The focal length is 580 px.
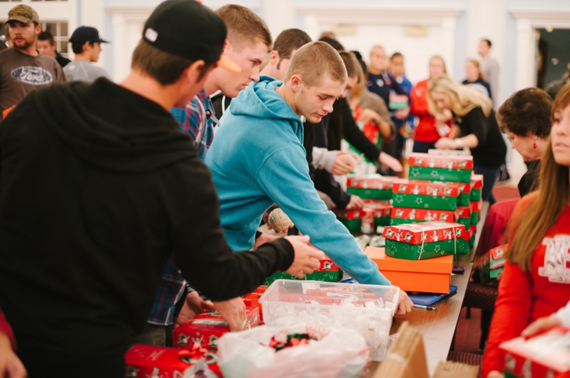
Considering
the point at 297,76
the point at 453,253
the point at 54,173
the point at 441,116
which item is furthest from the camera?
the point at 441,116

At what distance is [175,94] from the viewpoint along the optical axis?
1.32 metres

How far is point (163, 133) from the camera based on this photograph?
1237 millimetres

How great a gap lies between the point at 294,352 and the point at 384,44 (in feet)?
36.1

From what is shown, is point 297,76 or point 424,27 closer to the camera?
point 297,76

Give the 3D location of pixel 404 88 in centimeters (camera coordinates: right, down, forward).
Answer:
(197, -164, 955)

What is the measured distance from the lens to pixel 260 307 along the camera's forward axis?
6.25 ft

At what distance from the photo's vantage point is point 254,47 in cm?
230

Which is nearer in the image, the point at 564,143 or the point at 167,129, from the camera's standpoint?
the point at 167,129

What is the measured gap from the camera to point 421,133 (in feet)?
22.1

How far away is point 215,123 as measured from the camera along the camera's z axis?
2365 mm

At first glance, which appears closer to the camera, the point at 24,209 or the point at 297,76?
the point at 24,209

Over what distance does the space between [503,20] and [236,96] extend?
10.1 meters

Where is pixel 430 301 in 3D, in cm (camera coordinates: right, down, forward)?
(56, 43, 222)

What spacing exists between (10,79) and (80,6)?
799cm

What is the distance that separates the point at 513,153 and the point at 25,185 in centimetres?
1097

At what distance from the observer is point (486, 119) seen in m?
4.87

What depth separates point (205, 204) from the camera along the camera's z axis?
4.17 ft

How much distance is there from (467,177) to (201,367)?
7.32ft

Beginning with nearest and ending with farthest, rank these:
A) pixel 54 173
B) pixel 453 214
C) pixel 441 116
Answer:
pixel 54 173 < pixel 453 214 < pixel 441 116

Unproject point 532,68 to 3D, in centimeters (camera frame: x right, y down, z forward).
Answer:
(471, -230, 1108)

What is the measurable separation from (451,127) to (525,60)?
22.7 feet

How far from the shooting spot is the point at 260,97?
83.7 inches
